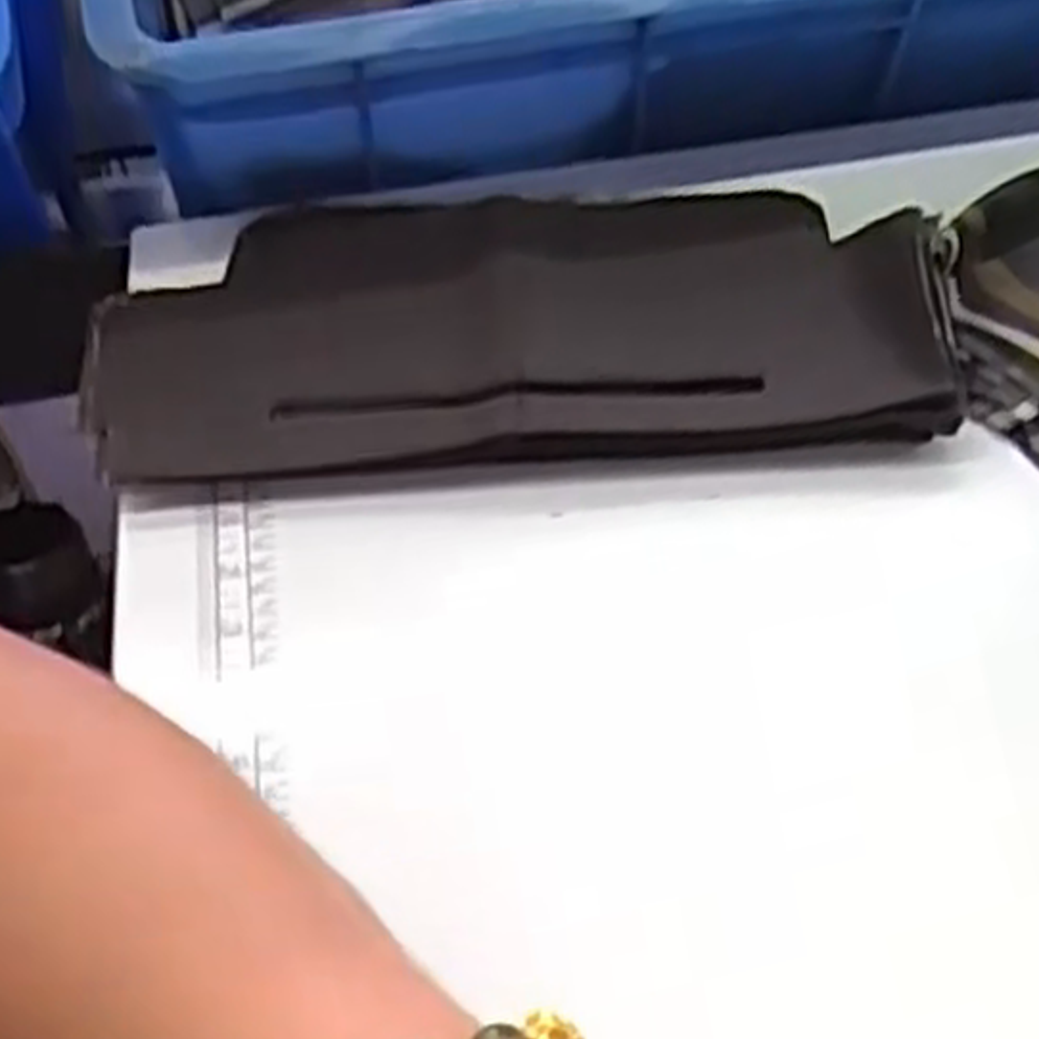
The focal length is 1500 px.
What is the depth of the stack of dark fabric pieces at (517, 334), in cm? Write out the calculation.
Opposite edges: (86, 356), (937, 306)
Actual size ≈ 30.0 cm
Apparent size = √((937 - 86)² + (356 - 306)²) = 852 px
Distance = focal length × actual size / apparent size = 1500 × 30.0 / 852 = 52.8 cm
